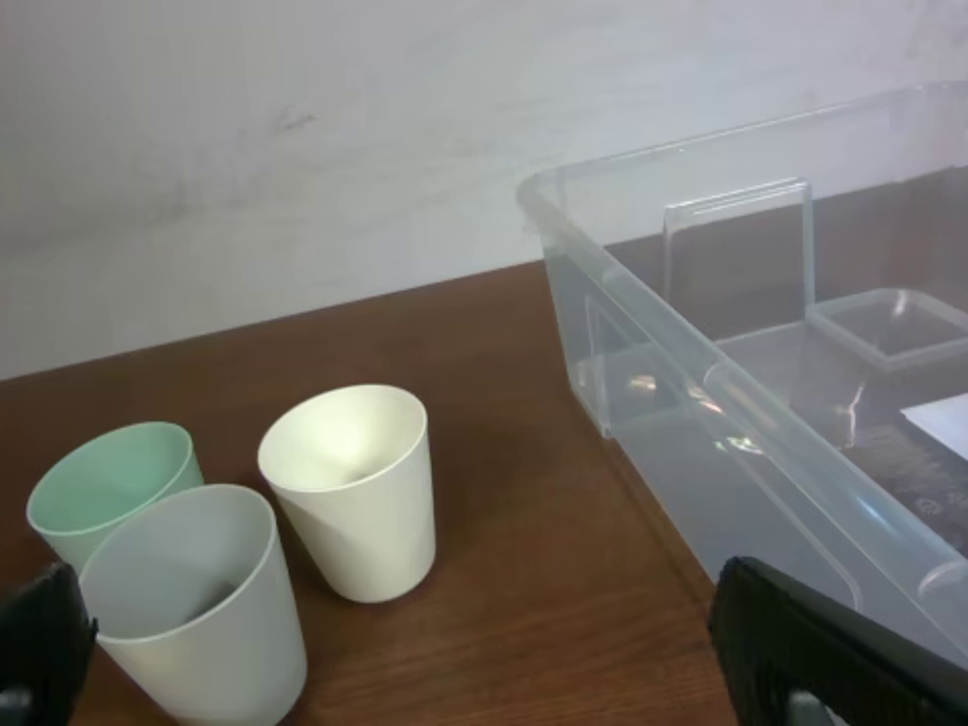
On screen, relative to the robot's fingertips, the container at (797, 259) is higher.
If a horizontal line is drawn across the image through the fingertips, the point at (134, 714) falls below it.
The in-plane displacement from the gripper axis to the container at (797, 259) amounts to 24.6 cm right and 4.9 cm down.
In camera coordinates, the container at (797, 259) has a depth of 41.0 cm.
